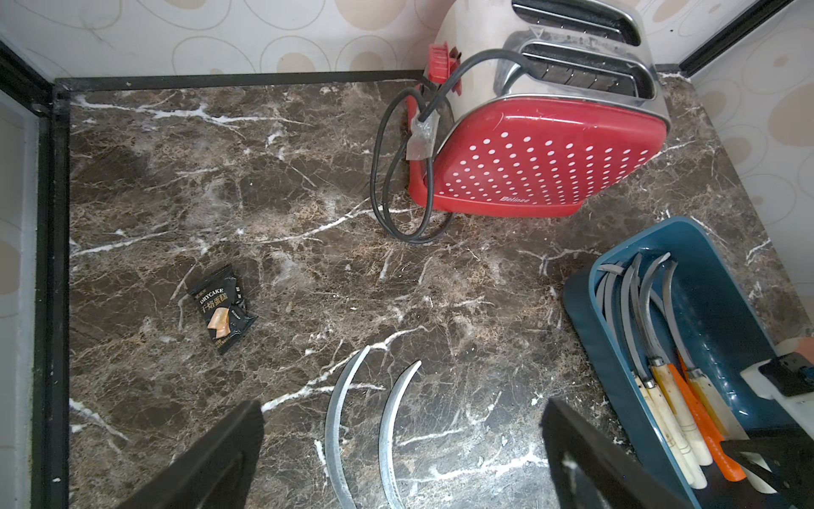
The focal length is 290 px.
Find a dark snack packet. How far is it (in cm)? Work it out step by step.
Pixel: (216, 294)
Edge pixels: (208, 276), (239, 338)
Size in the image = sqrt((239 - 208)^2 + (338 - 276)^2) = 69 px
Real size ≈ 7.6 cm
Distance = focal length * real size / size in the image = 290 * 7.6 / 69 = 31.9 cm
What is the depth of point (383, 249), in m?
0.390
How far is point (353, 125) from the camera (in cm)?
42.7
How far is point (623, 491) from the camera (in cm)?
6.4
